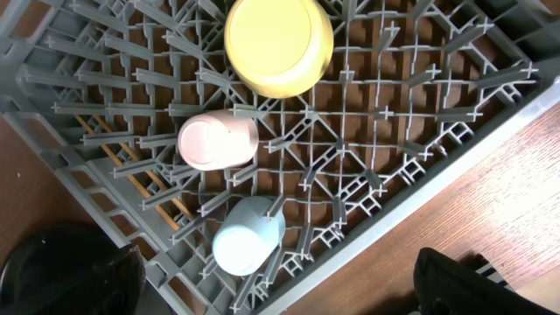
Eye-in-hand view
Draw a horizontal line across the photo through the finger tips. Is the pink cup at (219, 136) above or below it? Above
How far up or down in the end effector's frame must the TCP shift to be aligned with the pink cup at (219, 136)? 2.9 centimetres down
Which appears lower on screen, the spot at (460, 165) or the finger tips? The finger tips
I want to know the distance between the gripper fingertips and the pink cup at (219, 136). Approximately 20.9 centimetres
